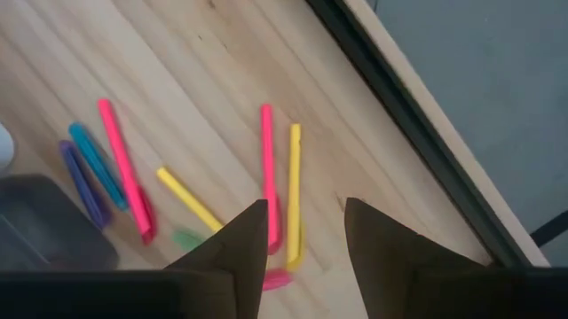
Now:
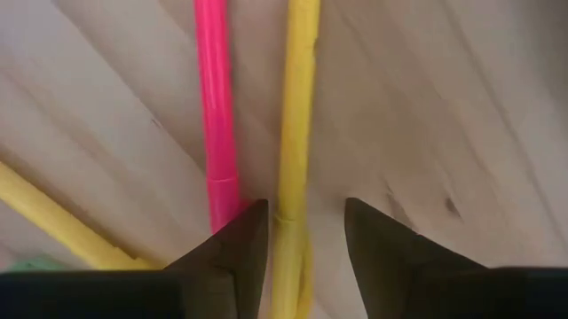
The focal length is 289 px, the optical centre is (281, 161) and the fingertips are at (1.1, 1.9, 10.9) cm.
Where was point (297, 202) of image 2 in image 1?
[296, 200]
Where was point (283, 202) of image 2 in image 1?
[290, 199]
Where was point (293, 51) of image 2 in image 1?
[293, 144]
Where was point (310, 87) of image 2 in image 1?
[300, 155]
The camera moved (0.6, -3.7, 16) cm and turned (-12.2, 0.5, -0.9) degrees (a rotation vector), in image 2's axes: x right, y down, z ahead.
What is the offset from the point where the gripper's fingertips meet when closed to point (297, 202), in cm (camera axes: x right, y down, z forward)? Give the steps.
In image 1: (296, 200)
Lens distortion: small
Without the rotation = (296, 200) rotated by (12.2, -0.5, 0.9) degrees = (293, 138)
Disparity in y = 138 − 202 = -64 px
Pixels from centre = 138 − 161 = -23 px
Depth = (focal length × move down − pixels from centre × move ahead) ÷ disparity = (289 × (-3.7) − (-23) × 16) ÷ (-64) = (-1069.3 − (-368)) ÷ (-64) = -701.3 ÷ (-64) = 11.0 cm
Right of the camera = (x − centre x) × depth ÷ focal length = (297 − 281) × 11.0 ÷ 289 = 0.6 cm
Down from the camera = (y − centre y) × depth ÷ focal length = (202 − 161) × 11.0 ÷ 289 = 1.6 cm
From the fingertips = (right, down, depth) − fingertips = (0.6, 1.6, 11.0) − (1.1, 1.9, 10.9) = (-0.5, -0.3, 0.1) cm
If I closed now, would that point be between the fingertips? yes
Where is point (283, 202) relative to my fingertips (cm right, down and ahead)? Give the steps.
In image 1: (290, 199)
Lens distortion: small
Without the rotation = (290, 199) rotated by (12.2, -0.5, 0.9) degrees = (287, 137)
Disparity in y = 137 − 202 = -65 px
Pixels from centre = 137 − 161 = -24 px
Depth = (focal length × move down − pixels from centre × move ahead) ÷ disparity = (289 × (-3.7) − (-24) × 16) ÷ (-65) = (-1069.3 − (-384)) ÷ (-65) = -685.3 ÷ (-65) = 10.5 cm
Right of the camera = (x − centre x) × depth ÷ focal length = (283 − 281) × 10.5 ÷ 289 = 0.1 cm
Down from the camera = (y − centre y) × depth ÷ focal length = (202 − 161) × 10.5 ÷ 289 = 1.5 cm
From the fingertips = (right, down, depth) − fingertips = (0.1, 1.5, 10.5) − (1.1, 1.9, 10.9) = (-1.0, -0.4, -0.4) cm
If I closed now, would that point be between the fingertips? yes
